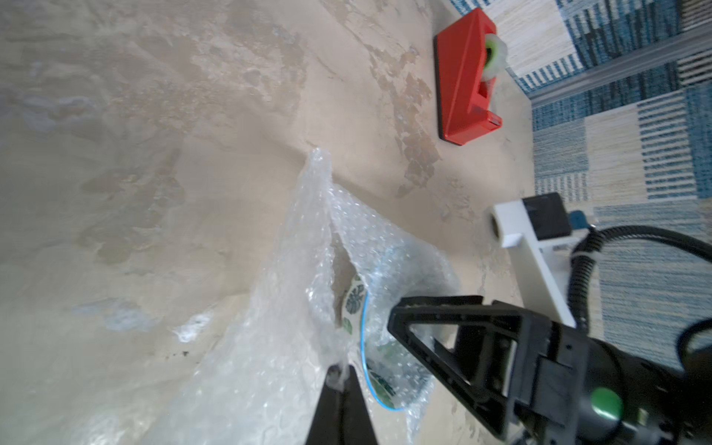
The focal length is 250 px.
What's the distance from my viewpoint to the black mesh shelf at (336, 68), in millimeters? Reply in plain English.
This image doesn't seem to have a black mesh shelf in it.
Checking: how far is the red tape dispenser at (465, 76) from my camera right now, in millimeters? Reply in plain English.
Approximately 333 mm.
